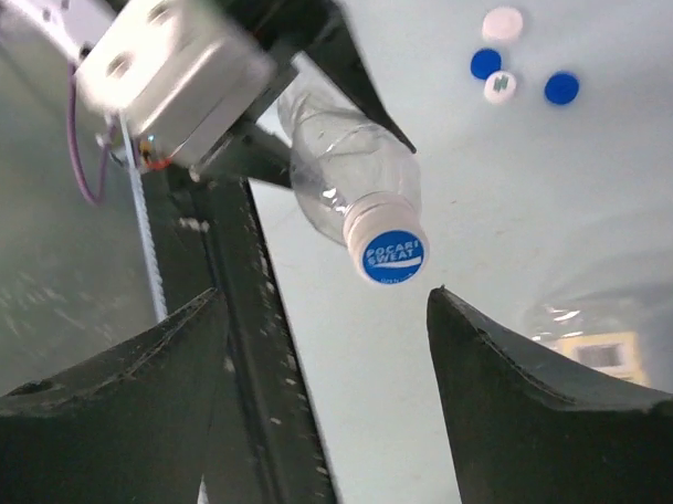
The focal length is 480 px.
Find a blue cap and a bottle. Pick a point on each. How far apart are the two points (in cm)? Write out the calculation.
Blue cap: pixel (487, 61), depth ≈ 48.3 cm
Bottle: pixel (354, 166), depth ≈ 21.1 cm
Difference across the image ≈ 21.3 cm
Depth difference = 48.3 − 21.1 = 27.2 cm
Distance = √(difference across the image² + depth difference²) = √(21.3² + 27.2²) = 34.5 cm
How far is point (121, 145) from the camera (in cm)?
57.0
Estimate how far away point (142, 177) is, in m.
0.547
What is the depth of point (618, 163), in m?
0.436
